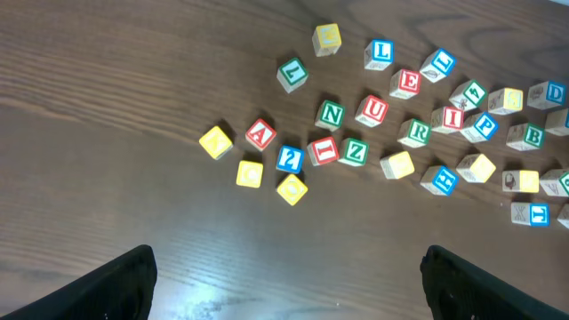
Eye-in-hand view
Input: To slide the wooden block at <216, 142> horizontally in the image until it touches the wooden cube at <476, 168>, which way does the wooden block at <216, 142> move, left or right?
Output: right
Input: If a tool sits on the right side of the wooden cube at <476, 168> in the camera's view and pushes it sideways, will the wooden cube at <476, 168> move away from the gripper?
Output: no
